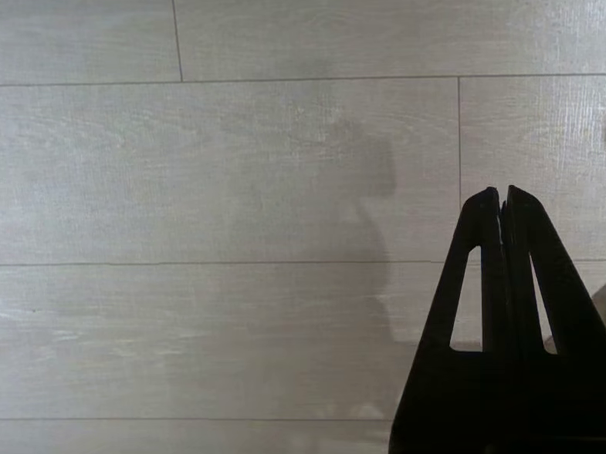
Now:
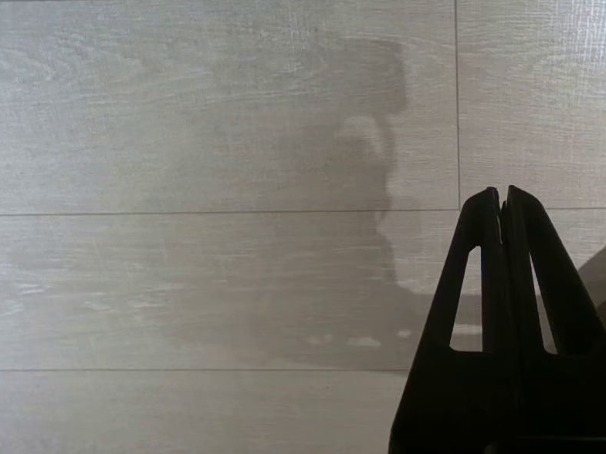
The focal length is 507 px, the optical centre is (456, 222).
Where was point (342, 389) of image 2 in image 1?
[347, 440]
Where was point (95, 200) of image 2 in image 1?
[139, 251]
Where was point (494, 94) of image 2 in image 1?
[491, 160]
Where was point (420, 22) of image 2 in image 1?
[429, 102]
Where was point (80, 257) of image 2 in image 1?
[117, 304]
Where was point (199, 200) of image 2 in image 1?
[231, 251]
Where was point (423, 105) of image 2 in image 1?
[431, 169]
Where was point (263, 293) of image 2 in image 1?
[280, 340]
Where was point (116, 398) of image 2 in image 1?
[127, 450]
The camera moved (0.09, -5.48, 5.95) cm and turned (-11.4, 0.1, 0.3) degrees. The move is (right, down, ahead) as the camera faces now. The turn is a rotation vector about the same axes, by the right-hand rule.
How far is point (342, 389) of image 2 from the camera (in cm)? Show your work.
In image 1: (347, 440)
Lens distortion: small
With the camera's turn undone = (347, 440) rotated by (11.4, -0.1, -0.3) degrees = (354, 329)
Disparity in y = 329 - 389 = -60 px
Pixels from centre = 329 - 222 = 107 px
Depth = (focal length * move down - pixels from centre * move ahead) / disparity = (507 * (-5.48) - 107 * 5.95) / (-60) = (-2778.36 - 636.65) / (-60) = -3415.01 / (-60) = 56.9 cm
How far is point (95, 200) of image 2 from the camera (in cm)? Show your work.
In image 1: (139, 251)
Lens distortion: small
With the camera's turn undone = (139, 251) rotated by (11.4, -0.1, -0.3) degrees = (135, 151)
Disparity in y = 151 - 200 = -49 px
Pixels from centre = 151 - 222 = -71 px
Depth = (focal length * move down - pixels from centre * move ahead) / disparity = (507 * (-5.48) - (-71) * 5.95) / (-49) = (-2778.36 - (-422.45)) / (-49) = -2355.91 / (-49) = 48.1 cm
